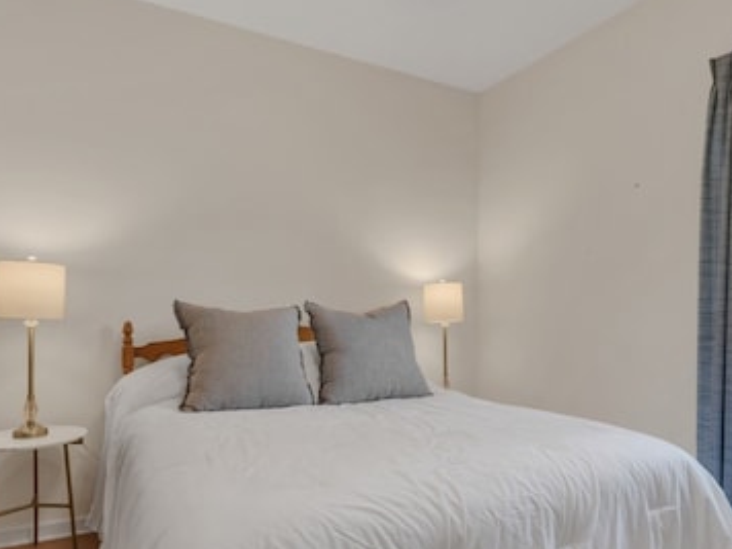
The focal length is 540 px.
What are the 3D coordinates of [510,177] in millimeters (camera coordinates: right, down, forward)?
(957, -617, 3622)

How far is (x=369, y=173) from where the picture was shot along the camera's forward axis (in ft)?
11.5

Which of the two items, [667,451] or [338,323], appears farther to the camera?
[338,323]

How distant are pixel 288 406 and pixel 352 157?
5.81ft

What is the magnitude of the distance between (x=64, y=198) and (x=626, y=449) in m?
2.62

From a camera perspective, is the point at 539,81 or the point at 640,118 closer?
the point at 640,118

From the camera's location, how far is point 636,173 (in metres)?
2.80

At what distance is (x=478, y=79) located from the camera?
3.74 meters

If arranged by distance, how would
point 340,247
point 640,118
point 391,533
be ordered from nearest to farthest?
point 391,533
point 640,118
point 340,247

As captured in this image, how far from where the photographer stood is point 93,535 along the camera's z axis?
8.27 ft

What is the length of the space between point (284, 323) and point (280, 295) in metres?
0.73

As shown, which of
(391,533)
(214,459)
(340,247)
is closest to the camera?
(391,533)

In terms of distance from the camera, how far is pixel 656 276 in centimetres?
266

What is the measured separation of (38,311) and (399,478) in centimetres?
181

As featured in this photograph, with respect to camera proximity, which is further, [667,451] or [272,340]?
[272,340]

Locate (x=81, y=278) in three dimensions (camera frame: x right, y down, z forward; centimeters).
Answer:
(-139, 3, 264)

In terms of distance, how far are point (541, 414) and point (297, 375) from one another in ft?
3.36

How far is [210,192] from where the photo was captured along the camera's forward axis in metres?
2.98

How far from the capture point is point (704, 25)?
2547mm

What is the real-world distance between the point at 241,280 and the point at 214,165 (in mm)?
640

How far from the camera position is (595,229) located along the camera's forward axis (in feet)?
9.82

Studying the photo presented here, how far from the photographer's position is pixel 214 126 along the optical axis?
3.03 m

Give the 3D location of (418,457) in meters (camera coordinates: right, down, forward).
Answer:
(0.14, 0.48, 1.36)
